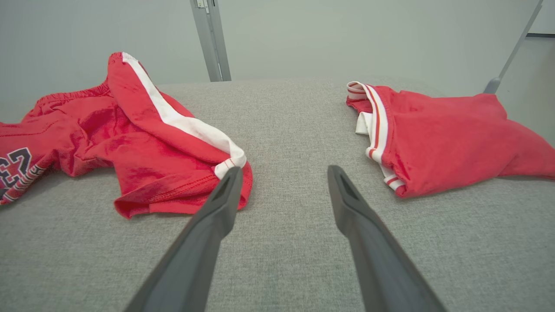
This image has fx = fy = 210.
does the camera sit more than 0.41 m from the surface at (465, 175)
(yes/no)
No
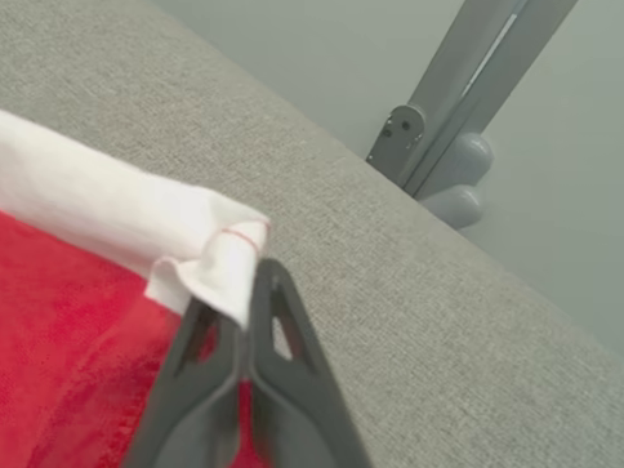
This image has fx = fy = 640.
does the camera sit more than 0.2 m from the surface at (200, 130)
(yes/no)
Yes
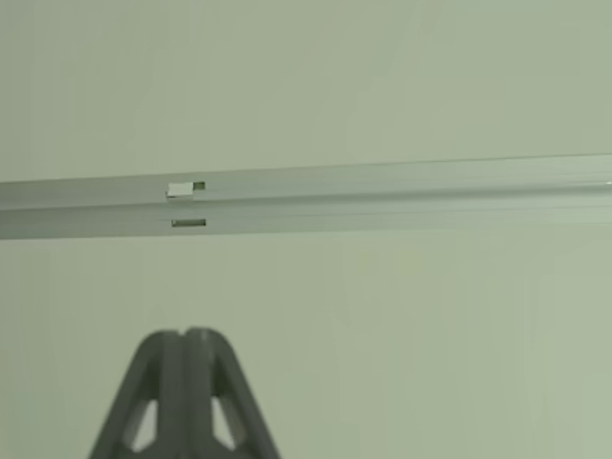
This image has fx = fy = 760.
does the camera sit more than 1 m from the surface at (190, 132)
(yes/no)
No
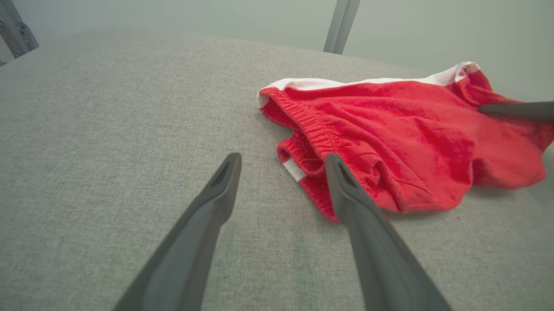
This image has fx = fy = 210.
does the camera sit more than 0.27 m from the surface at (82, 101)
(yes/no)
No
